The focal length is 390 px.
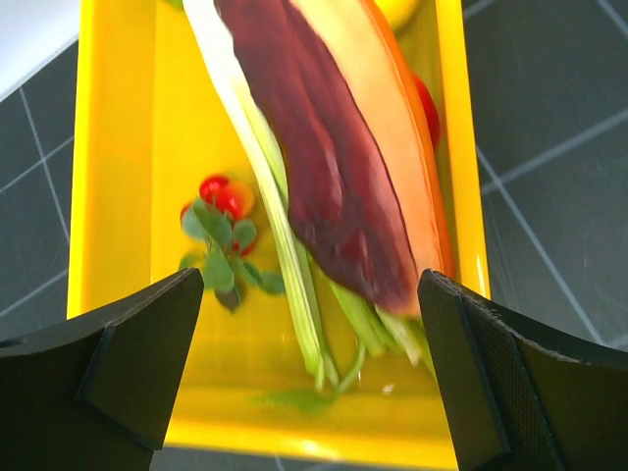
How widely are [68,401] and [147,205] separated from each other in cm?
24.2

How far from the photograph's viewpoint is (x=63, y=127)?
1.122ft

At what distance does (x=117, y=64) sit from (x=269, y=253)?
17.8cm

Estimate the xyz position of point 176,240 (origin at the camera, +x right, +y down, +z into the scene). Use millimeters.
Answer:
(-105, 4, 289)

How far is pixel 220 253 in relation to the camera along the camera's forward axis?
0.769 feet

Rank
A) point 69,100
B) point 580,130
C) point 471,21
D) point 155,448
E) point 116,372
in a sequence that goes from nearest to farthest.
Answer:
point 116,372
point 155,448
point 580,130
point 471,21
point 69,100

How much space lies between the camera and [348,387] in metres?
0.24

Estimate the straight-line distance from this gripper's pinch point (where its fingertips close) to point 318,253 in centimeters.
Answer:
5.8

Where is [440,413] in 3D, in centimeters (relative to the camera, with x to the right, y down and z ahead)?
(6.6, 9.4, 20.1)

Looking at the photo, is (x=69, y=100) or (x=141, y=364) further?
(x=69, y=100)

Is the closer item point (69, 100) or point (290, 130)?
point (290, 130)

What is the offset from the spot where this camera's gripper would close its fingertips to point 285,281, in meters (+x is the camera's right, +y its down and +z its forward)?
(-0.016, 0.011, 0.094)

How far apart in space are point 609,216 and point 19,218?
0.45 metres

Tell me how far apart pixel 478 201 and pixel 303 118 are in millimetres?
95

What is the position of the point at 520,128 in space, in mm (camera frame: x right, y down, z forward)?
(125, -65, 233)

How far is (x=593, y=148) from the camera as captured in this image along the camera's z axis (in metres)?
0.22

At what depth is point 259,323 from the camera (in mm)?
262

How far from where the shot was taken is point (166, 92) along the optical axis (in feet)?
1.00

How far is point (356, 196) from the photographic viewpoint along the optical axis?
189 millimetres

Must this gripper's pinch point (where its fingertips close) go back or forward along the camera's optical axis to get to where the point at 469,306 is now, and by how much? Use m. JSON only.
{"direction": "back", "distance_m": 0.045}

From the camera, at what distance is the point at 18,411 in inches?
2.36

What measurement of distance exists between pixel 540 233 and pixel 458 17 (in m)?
0.13

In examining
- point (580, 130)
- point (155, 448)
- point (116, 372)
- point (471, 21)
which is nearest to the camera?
point (116, 372)

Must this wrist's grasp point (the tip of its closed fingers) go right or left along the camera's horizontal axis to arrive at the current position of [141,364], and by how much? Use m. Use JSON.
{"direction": "left", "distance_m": 0.043}

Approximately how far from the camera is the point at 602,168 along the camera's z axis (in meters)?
0.22

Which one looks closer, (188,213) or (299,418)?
(299,418)

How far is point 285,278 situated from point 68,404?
17.4 centimetres
